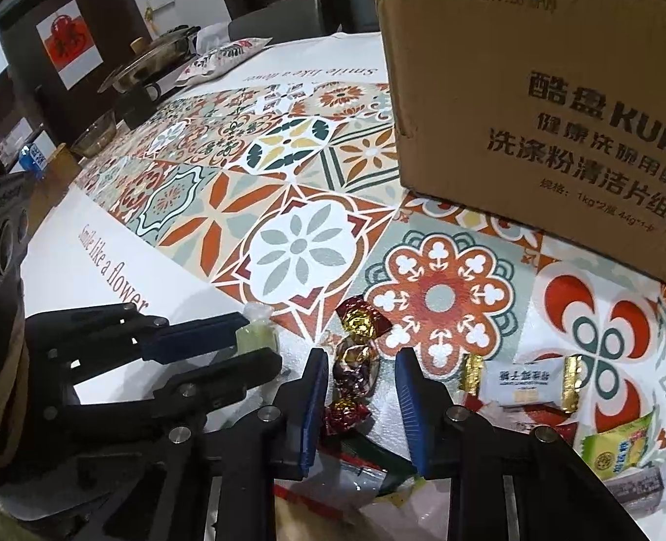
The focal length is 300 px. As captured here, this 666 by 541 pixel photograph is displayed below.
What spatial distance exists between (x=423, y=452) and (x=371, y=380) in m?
0.061

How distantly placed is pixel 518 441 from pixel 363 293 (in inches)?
4.35

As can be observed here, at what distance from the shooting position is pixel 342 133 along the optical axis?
0.254 m

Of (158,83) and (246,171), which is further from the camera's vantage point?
(158,83)

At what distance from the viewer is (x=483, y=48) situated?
8.4 centimetres

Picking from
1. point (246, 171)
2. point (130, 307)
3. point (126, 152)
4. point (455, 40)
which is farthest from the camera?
point (126, 152)

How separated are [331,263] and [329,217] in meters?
0.037

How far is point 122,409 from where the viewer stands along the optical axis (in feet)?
0.259

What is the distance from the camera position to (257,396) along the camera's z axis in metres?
0.141

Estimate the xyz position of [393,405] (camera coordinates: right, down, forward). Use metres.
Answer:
(0.026, 0.061, 0.123)

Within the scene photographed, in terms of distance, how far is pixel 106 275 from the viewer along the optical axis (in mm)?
241

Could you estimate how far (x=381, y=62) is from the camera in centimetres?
35.5

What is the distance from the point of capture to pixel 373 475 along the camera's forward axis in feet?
0.317

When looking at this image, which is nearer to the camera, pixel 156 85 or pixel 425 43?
pixel 425 43

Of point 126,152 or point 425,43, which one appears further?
point 126,152

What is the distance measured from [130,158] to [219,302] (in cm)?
42.9

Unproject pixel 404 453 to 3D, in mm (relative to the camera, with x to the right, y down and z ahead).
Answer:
(29, 79, 110)

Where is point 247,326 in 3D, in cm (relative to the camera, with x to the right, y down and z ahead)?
(-4.5, 2.9, 15.2)

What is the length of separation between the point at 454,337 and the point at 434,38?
0.136 metres

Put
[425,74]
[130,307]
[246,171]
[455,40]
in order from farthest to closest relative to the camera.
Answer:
[246,171], [130,307], [425,74], [455,40]

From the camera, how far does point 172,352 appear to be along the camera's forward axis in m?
0.132

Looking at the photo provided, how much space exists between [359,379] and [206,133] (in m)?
0.367

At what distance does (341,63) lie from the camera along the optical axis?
1.260ft
